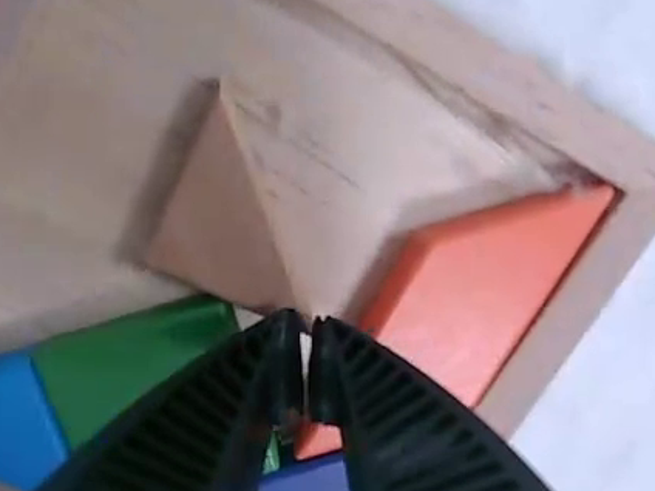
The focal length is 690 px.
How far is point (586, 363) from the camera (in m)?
0.137
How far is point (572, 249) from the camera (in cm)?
12.0
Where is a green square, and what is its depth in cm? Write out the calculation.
Pixel: (96, 368)
Edge pixels: (50, 399), (231, 309)
Apparent size = √((231 − 50)² + (399 − 309)²) = 202 px
Real size ≈ 3.5 cm
Distance = focal length × real size ÷ apparent size = 690 × 3.5 ÷ 202 = 12.0 cm
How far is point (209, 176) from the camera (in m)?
0.118
